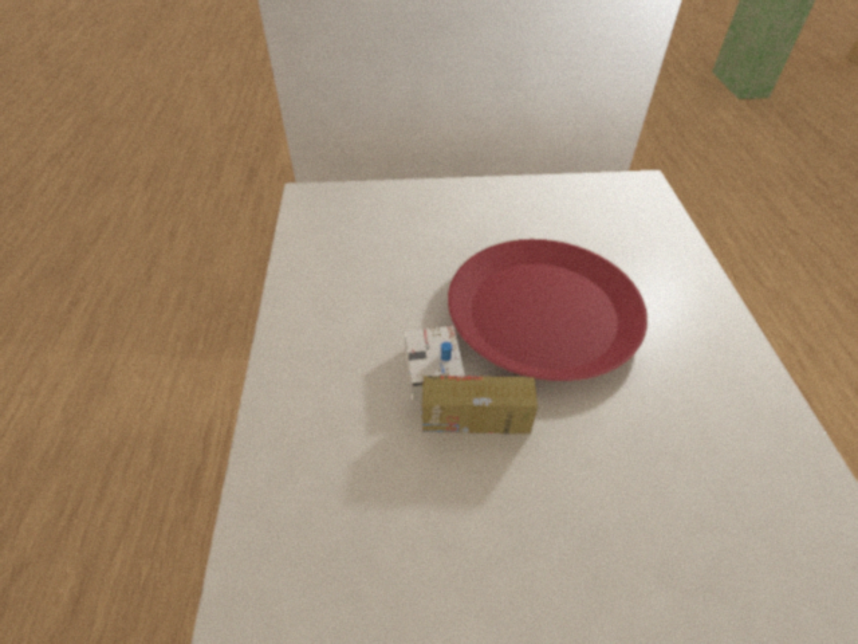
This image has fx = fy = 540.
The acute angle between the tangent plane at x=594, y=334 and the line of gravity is 90°.
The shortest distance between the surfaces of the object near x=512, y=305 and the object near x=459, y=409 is 0.7 inches.
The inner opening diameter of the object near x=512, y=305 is 8.9 inches.
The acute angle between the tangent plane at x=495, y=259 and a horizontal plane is 36°.
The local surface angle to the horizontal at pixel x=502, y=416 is 90°.
